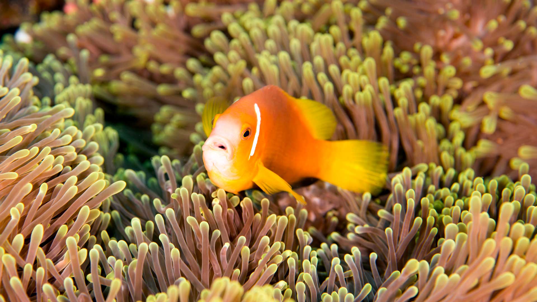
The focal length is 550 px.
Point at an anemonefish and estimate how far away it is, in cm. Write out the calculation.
Location: (284, 146)
Endpoints: (205, 130), (387, 166)
Span in pixels = √((387 - 205)² + (166 - 130)²) = 186 px
True span ≈ 7.5 cm
Depth = focal length × true span / span in pixels = 550 × 7.5 / 186 = 22.2 cm
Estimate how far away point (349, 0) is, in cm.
31.7
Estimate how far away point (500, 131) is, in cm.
27.8
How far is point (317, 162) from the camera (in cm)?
23.6
